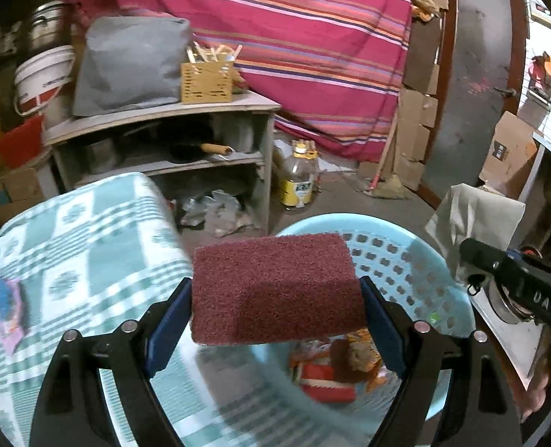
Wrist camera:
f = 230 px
Distance of the green checked cloth located at (81, 244) from the lens? Tell me briefly.
Answer:
The depth is 224 mm.
What distance separates the light blue perforated basket located at (405, 266) from the camera? Tell me briefly.
Answer:
I'd estimate 277 mm.
Compare the depth of the napkin located at (469, 218) and point (388, 123). Which is farther? Tell me briefly.
Answer:
Looks like point (388, 123).
